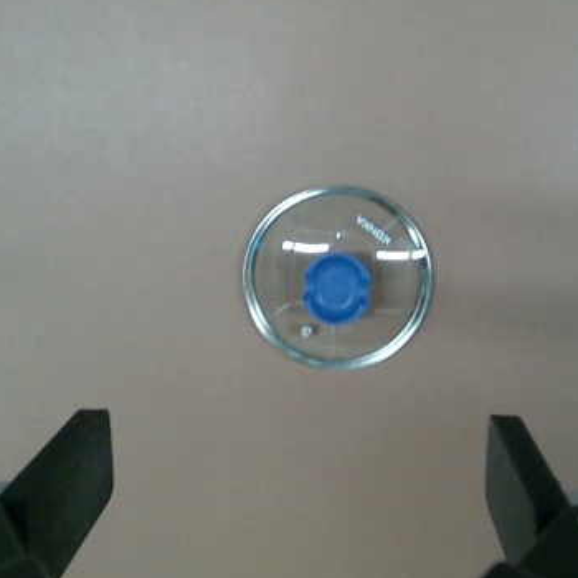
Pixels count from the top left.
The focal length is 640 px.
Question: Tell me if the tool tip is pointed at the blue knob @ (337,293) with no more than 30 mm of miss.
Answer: Nope.

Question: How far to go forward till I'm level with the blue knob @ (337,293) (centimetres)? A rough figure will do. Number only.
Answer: 37

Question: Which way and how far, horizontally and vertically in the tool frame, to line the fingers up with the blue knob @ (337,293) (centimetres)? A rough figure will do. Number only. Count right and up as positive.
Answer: 1, -4

